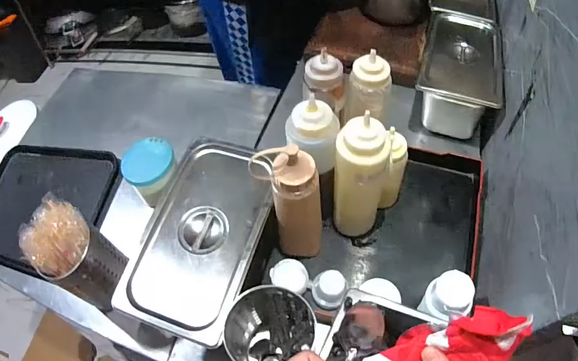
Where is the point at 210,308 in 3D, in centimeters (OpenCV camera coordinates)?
(-11.0, 17.3, 51.5)

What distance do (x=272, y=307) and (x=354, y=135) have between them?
267 millimetres

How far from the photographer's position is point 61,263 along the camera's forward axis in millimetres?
536

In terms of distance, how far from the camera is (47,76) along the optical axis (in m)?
2.362

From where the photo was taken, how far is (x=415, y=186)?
0.764 metres

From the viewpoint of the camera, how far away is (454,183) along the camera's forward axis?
0.751 meters

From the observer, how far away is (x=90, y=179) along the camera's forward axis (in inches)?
32.44

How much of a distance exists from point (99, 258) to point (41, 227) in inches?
4.25

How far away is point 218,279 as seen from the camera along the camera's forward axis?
542 mm

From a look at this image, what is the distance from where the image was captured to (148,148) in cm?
71.7

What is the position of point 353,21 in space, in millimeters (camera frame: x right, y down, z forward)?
(166, -438, 1011)

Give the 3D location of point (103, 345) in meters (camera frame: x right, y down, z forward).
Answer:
(-0.737, 0.616, 1.323)

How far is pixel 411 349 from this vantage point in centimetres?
30.7

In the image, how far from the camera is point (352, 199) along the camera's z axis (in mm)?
608
